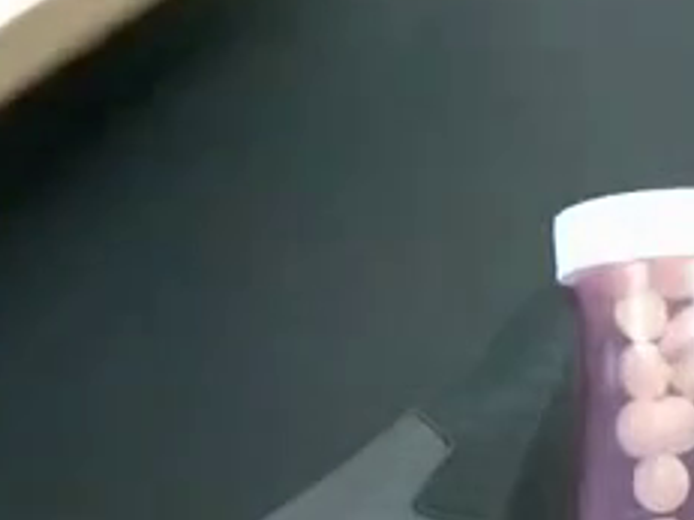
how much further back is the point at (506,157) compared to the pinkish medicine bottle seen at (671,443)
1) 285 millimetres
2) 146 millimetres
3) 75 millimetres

3

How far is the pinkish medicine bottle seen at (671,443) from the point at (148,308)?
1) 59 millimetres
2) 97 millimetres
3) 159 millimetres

2

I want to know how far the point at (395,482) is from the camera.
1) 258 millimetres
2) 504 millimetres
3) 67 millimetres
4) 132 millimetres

3

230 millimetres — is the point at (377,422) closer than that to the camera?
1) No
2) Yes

2

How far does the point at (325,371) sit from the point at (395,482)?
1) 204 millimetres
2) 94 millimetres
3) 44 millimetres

2

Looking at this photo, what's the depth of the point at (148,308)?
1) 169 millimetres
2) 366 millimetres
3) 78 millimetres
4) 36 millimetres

1

